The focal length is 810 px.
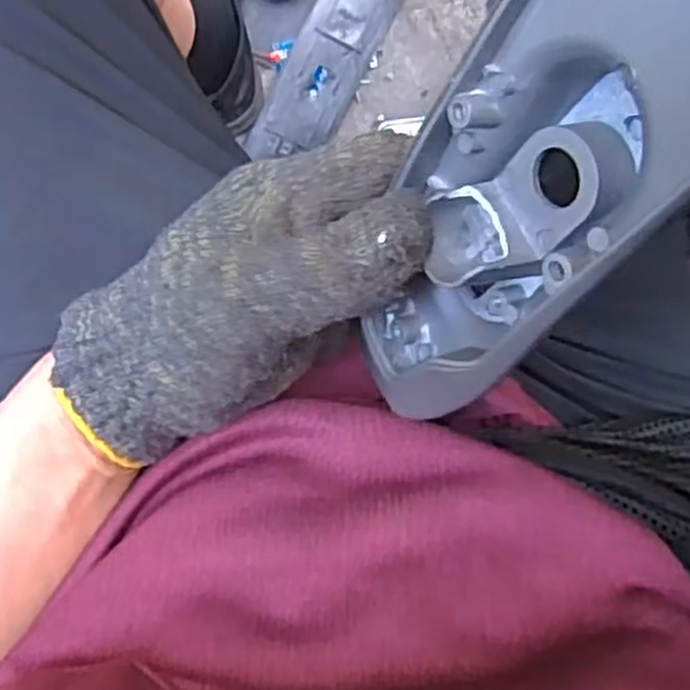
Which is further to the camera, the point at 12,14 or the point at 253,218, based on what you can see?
the point at 12,14

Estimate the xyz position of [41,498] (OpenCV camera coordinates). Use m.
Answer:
(-0.104, 0.051, 0.278)

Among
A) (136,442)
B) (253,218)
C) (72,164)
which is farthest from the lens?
(72,164)

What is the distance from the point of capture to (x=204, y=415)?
10.72 inches

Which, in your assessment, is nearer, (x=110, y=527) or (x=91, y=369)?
(x=91, y=369)

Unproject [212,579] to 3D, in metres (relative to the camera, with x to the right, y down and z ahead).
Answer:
(-0.045, 0.076, 0.282)

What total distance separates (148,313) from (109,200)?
11.8cm

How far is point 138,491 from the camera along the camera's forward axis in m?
0.30

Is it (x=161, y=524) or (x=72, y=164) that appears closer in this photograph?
(x=161, y=524)

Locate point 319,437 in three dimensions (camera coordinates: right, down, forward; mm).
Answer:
(-11, 32, 308)

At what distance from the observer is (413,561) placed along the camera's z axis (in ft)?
0.95

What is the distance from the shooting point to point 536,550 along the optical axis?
30.5cm

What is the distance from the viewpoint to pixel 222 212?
25.6cm

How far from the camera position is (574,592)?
302 millimetres

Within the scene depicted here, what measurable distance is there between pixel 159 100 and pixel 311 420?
15.5 cm

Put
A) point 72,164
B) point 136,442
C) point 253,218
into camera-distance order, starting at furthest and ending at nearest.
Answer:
point 72,164 → point 136,442 → point 253,218

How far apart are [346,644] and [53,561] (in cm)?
10.5

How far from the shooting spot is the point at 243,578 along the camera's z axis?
28.1cm

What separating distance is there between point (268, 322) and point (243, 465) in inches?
3.41

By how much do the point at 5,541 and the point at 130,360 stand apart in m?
0.08

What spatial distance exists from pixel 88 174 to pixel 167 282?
11.9cm

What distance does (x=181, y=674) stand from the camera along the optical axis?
9.86 inches

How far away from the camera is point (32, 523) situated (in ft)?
0.92
